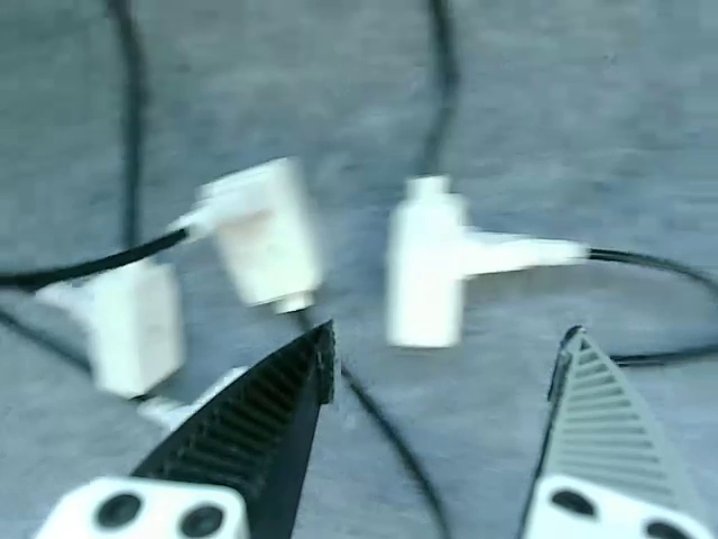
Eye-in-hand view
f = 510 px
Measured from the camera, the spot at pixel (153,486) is 0.076 m away.
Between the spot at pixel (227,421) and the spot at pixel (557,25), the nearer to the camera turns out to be the spot at pixel (227,421).
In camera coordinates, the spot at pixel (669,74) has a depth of 0.159 m.
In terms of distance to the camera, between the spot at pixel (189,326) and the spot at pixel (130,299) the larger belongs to the spot at pixel (189,326).
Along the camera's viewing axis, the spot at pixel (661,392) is 0.189 m out.
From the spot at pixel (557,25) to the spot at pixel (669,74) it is 0.038 m.
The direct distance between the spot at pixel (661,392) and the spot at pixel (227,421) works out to 0.167 m.
